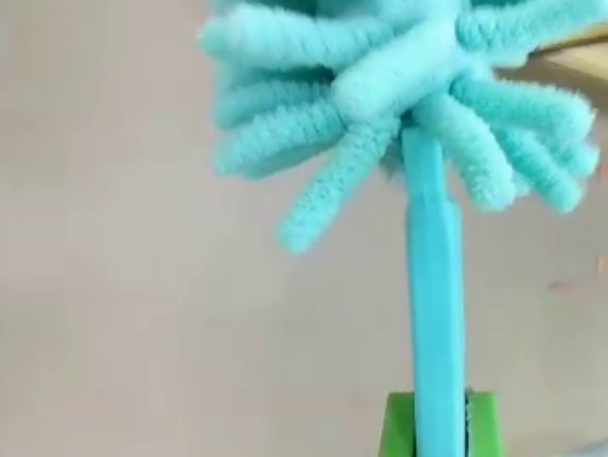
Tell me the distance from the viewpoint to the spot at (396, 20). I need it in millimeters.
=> 103 millimeters
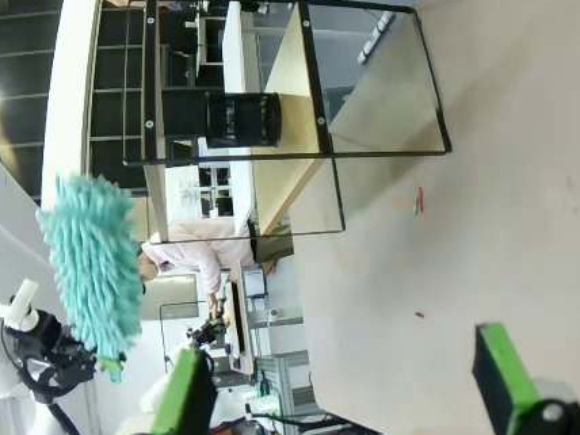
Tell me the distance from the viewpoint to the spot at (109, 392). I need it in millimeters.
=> 5287 millimeters
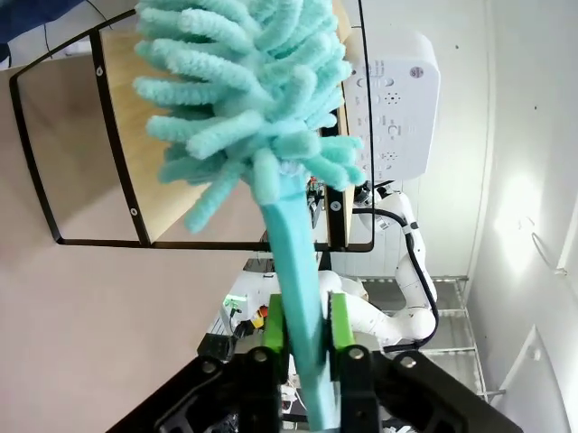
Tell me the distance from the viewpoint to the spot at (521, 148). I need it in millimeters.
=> 2563 millimeters
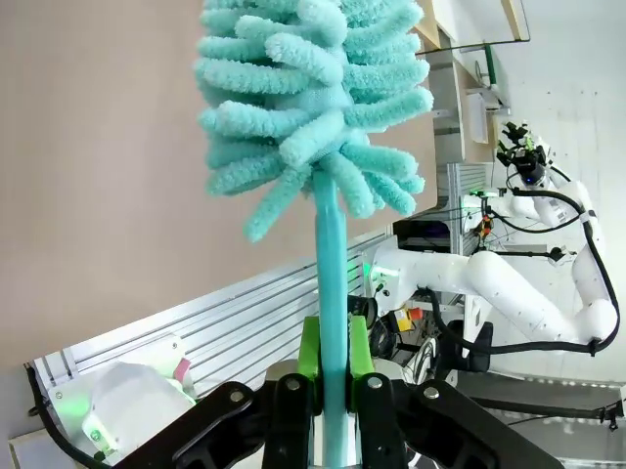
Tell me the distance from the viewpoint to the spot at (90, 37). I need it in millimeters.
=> 275 millimeters
